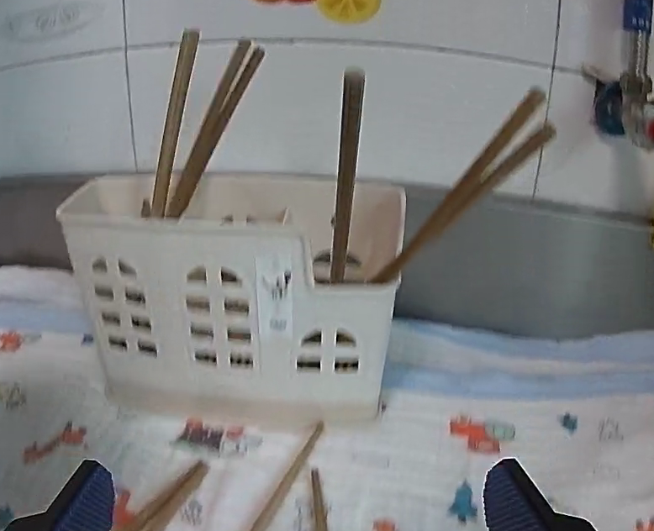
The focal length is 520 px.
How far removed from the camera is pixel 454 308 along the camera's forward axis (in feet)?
1.381

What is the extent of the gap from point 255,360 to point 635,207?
0.337 metres

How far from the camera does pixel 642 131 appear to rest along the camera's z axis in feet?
0.950

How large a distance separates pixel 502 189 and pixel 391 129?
0.329 ft

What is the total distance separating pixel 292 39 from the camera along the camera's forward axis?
1.182 ft

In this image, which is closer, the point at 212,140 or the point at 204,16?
the point at 212,140

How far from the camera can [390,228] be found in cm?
29.8

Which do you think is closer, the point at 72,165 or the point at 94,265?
the point at 94,265

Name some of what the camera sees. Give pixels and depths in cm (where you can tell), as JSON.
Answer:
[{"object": "white slotted utensil basket", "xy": [239, 294], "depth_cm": 27.3}, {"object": "printed cloth", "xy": [592, 512]}]

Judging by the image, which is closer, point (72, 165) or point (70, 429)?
point (70, 429)

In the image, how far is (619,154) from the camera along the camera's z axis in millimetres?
368

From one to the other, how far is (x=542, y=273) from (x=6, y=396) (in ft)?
1.412

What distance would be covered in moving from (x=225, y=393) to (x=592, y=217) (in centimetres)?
30.7

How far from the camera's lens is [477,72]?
0.358 m

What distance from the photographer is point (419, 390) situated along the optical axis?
35.6 cm

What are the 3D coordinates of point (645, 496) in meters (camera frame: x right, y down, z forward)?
(0.210, 0.141, 0.264)

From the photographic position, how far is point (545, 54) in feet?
1.122

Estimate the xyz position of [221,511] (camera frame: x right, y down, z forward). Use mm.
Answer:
(-58, 135, 258)
